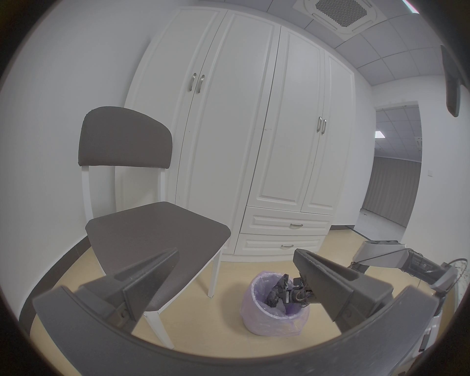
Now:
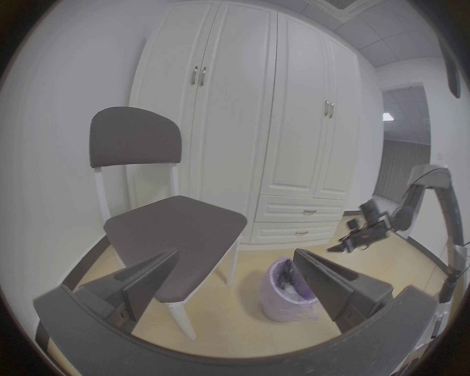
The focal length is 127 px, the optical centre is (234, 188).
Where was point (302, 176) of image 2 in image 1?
[290, 190]
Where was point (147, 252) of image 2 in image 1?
[125, 257]
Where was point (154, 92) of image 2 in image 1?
[150, 94]
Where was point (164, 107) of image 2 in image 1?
[159, 111]
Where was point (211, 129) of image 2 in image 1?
[203, 137]
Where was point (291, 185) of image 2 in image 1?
[279, 198]
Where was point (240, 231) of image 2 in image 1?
[224, 241]
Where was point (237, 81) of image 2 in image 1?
[233, 92]
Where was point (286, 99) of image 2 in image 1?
[280, 114]
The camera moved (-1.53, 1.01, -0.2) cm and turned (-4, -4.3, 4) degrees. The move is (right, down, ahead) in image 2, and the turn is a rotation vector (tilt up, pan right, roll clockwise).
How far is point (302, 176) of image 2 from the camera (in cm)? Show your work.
In image 1: (290, 190)
Lens distortion: too large to triangulate
Estimated depth ≈ 73.1 cm
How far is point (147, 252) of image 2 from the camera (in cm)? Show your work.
In image 1: (125, 257)
Lens distortion: too large to triangulate
Estimated depth ≈ 23.1 cm
